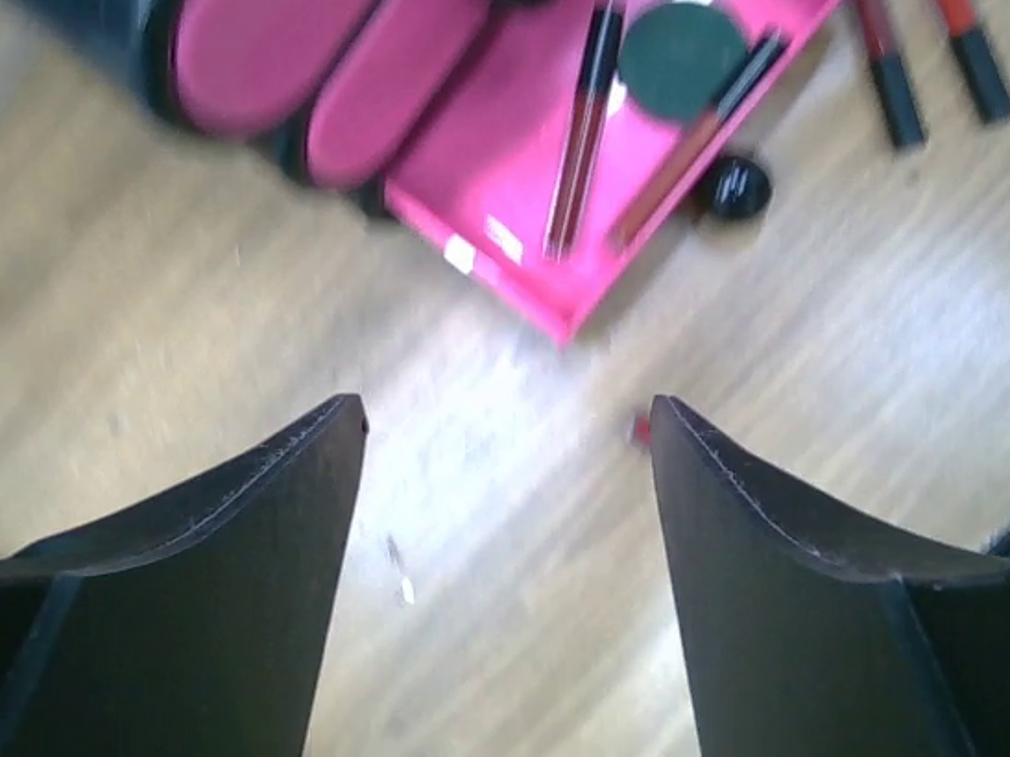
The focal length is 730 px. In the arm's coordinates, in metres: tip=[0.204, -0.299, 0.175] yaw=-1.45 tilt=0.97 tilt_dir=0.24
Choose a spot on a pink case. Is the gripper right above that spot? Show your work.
Pink case: at (423, 72)
Going straight down, the gripper lands at: (585, 400)
Gap right in the image ≈ -0.044 m
Gap up in the image ≈ 0.109 m
Image right, in the arm's axes = (cos(yaw), sin(yaw)) = (cos(-1.45), sin(-1.45)) = (0.121, -0.993)
Image up, in the arm's axes = (-sin(yaw), cos(yaw)) = (0.993, 0.121)
Move = gap right · image right + gap up · image up = -0.044 · (0.121, -0.993) + 0.109 · (0.993, 0.121) = (0.103, 0.057) m
Target = tip + move = (0.204, -0.299) + (0.103, 0.057) = (0.307, -0.242) m
Distance to move = √(0.103² + 0.057²) = 0.118 m
Lined up (within 0.02 m)? 0.118 ≥ 0.02, so no
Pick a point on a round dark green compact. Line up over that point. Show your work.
Round dark green compact: at (682, 47)
Going straight down, the gripper lands at: (585, 400)
Gap right in the image ≈ 0.043 m
Gap up in the image ≈ 0.140 m
Image right, in the arm's axes = (cos(yaw), sin(yaw)) = (cos(-1.45), sin(-1.45)) = (0.121, -0.993)
Image up, in the arm's axes = (-sin(yaw), cos(yaw)) = (0.993, 0.121)
Move = gap right · image right + gap up · image up = 0.043 · (0.121, -0.993) + 0.140 · (0.993, 0.121) = (0.144, -0.026) m
Target = tip + move = (0.204, -0.299) + (0.144, -0.026) = (0.348, -0.325) m
Distance to move = √(0.144² + (-0.026)²) = 0.146 m
Already lined up (within 0.02 m)? 0.146 ≥ 0.02, so no
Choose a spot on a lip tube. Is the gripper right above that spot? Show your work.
Lip tube: at (887, 63)
Going straight down, the gripper lands at: (585, 400)
Gap right in the image ≈ 0.122 m
Gap up in the image ≈ 0.130 m
Image right, in the arm's axes = (cos(yaw), sin(yaw)) = (cos(-1.45), sin(-1.45)) = (0.121, -0.993)
Image up, in the arm's axes = (-sin(yaw), cos(yaw)) = (0.993, 0.121)
Move = gap right · image right + gap up · image up = 0.122 · (0.121, -0.993) + 0.130 · (0.993, 0.121) = (0.144, -0.105) m
Target = tip + move = (0.204, -0.299) + (0.144, -0.105) = (0.348, -0.404) m
Distance to move = √(0.144² + (-0.105)²) = 0.178 m
Lined up (within 0.02 m)? 0.178 ≥ 0.02, so no
